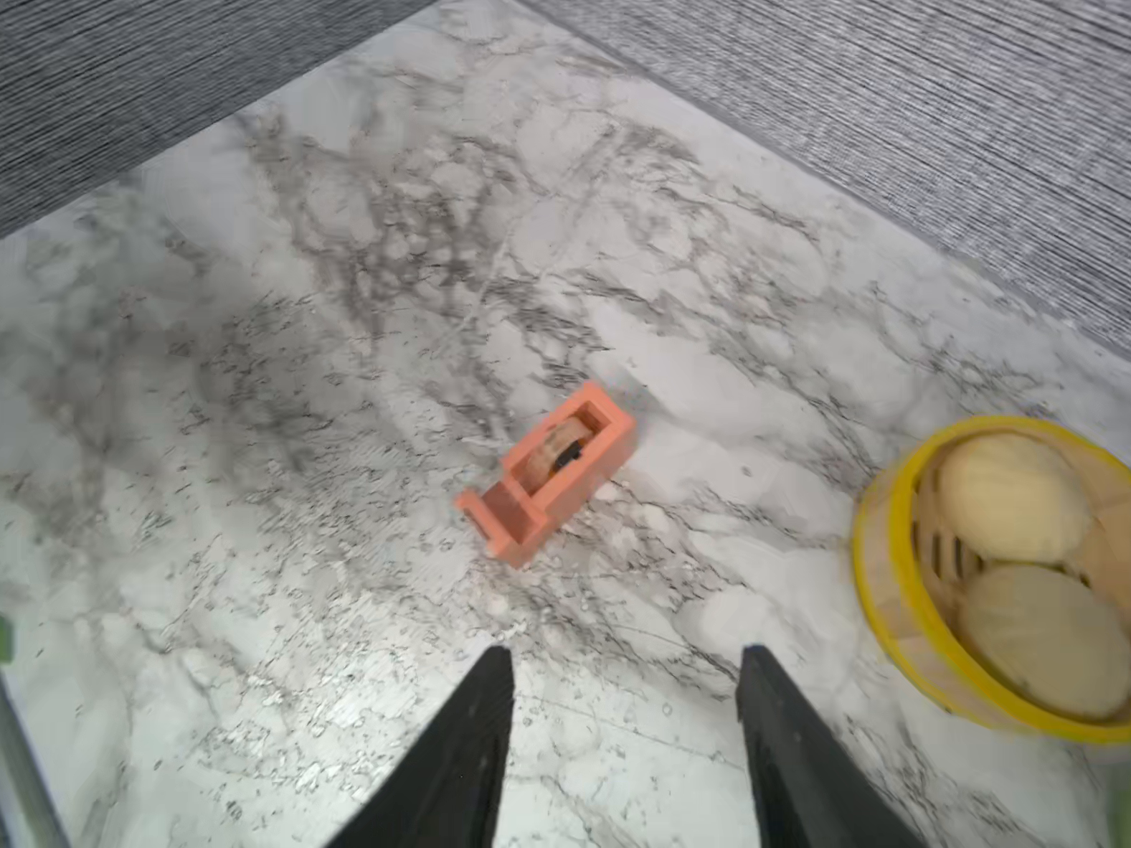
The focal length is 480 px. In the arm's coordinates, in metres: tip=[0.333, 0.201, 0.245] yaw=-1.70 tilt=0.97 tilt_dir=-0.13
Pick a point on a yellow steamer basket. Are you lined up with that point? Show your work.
Yellow steamer basket: pixel (916, 577)
Where the gripper would land, going straight down: (627, 688)
Error right in the image ~ 0.161 m
Error up in the image ~ 0.052 m
Image right, in the arm's axes = (cos(yaw), sin(yaw)) = (cos(-1.70), sin(-1.70)) = (-0.129, -0.992)
Image up, in the arm's axes = (-sin(yaw), cos(yaw)) = (0.992, -0.129)
Move = error right * image right + error up * image up = 0.161 * (-0.129, -0.992) + 0.052 * (0.992, -0.129) = (0.031, -0.166) m
Target = tip + move = (0.333, 0.201) + (0.031, -0.166) = (0.364, 0.035) m
Length of the move = sqrt(0.031**2 + (-0.166)**2) = 0.169 m
Lined up (within 0.02 m)? 0.169 >= 0.02, so no
